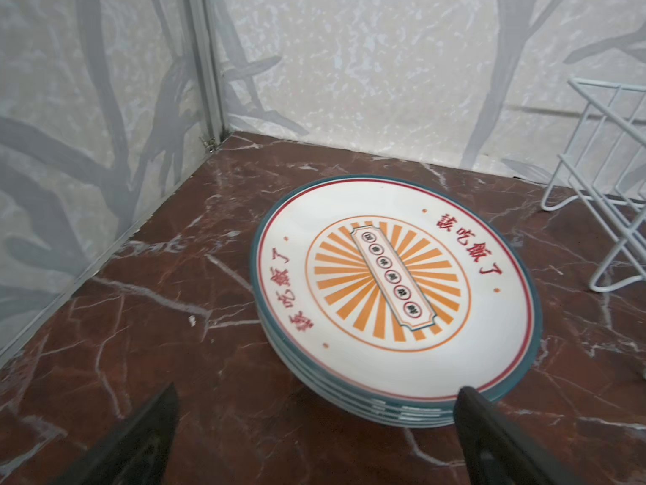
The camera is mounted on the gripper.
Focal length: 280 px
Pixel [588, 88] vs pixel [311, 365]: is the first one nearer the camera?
no

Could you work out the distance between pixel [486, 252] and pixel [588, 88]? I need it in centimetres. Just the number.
28.1

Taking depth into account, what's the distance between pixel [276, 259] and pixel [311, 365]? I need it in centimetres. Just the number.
8.3

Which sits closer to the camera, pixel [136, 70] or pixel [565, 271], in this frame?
pixel [565, 271]

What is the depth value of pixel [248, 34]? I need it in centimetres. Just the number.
38.1

